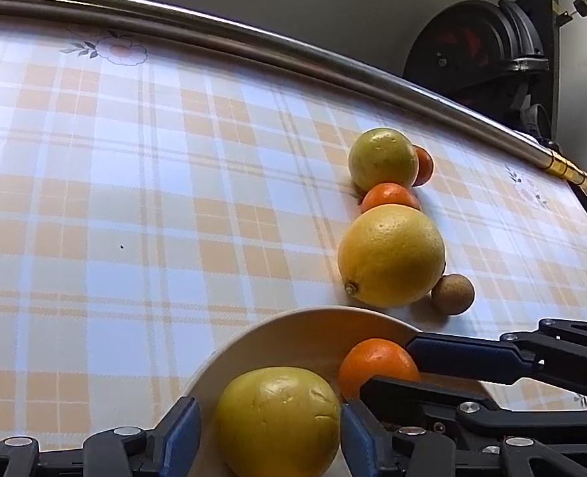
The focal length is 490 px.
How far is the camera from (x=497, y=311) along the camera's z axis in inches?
13.31

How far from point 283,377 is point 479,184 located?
13.92 inches

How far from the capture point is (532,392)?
0.987ft

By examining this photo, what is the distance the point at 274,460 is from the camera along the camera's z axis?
0.494 feet

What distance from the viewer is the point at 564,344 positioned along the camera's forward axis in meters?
0.191

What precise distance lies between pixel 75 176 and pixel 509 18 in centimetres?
126.1

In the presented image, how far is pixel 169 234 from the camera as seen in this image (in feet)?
0.793

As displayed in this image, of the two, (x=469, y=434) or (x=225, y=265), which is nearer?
(x=469, y=434)

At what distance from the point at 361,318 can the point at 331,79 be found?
26.3 centimetres

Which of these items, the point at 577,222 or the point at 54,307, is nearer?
the point at 54,307

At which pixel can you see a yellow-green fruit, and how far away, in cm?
(277,427), 15.2 cm

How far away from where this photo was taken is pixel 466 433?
0.497 feet

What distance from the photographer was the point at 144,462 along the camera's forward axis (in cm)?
9.6

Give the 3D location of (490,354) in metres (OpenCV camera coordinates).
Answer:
(0.086, 0.049, 0.200)

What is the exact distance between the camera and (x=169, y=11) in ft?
1.133

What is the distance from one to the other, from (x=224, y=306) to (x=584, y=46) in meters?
1.479

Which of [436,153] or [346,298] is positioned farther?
[436,153]

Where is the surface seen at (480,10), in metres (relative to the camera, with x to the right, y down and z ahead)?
(0.524, -0.649, 1.223)

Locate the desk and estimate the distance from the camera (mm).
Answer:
(11,175), 218 mm
